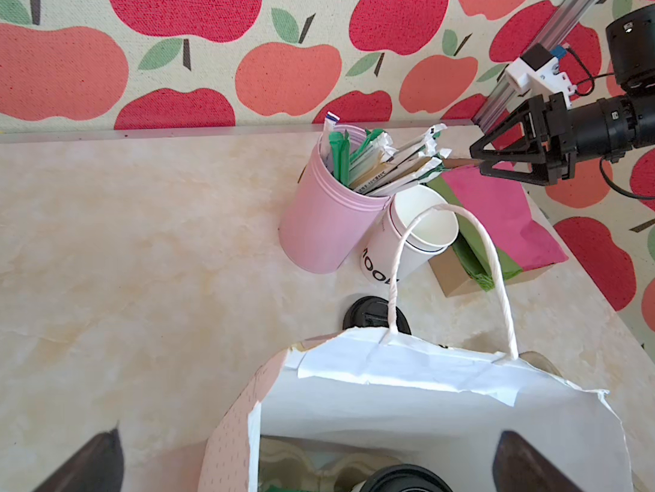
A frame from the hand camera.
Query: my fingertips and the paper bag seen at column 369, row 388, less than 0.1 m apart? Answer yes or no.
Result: No
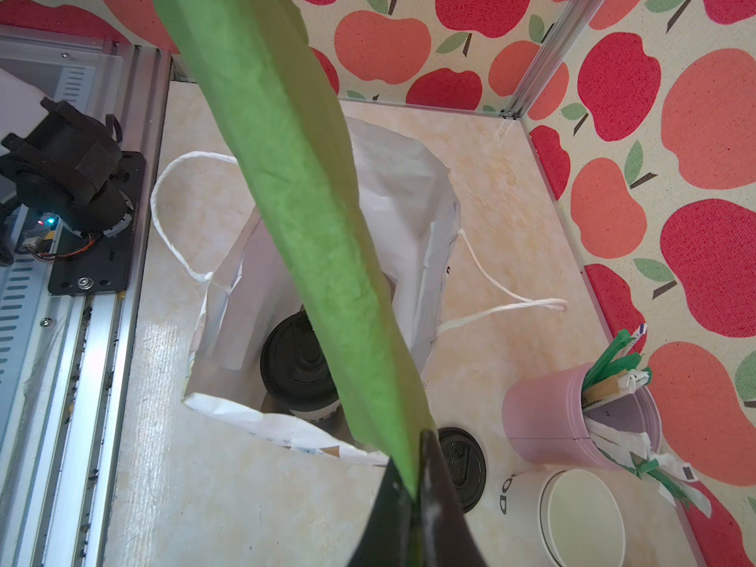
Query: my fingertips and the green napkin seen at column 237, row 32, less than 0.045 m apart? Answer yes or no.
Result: No
